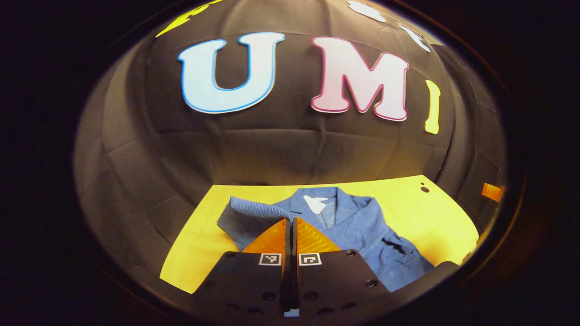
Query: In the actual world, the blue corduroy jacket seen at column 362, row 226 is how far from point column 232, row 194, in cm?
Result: 46.6cm.
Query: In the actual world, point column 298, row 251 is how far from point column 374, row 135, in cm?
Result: 49.6cm.
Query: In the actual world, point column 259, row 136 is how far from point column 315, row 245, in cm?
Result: 40.0cm.
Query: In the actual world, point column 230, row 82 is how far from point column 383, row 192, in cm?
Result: 68.2cm.
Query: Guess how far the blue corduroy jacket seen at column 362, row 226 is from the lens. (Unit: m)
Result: 0.325m.
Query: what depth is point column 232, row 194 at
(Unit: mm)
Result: 520mm.
